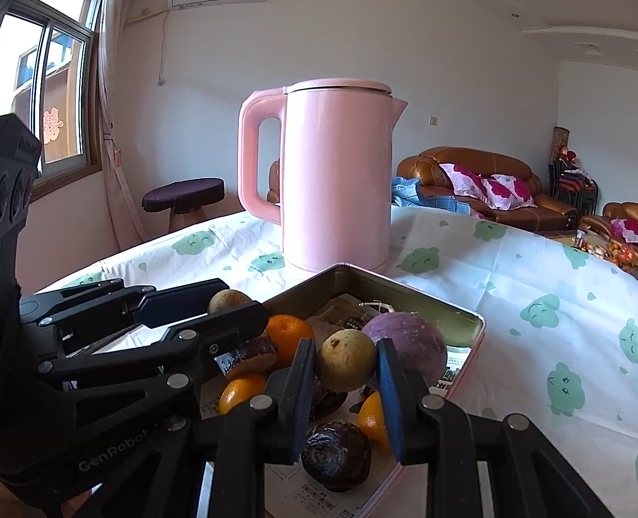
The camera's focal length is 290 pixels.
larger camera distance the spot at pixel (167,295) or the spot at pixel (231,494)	the spot at pixel (167,295)
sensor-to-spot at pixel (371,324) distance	14.8 cm
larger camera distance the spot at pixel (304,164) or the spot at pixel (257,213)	the spot at pixel (257,213)
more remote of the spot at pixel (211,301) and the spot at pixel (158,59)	the spot at pixel (158,59)
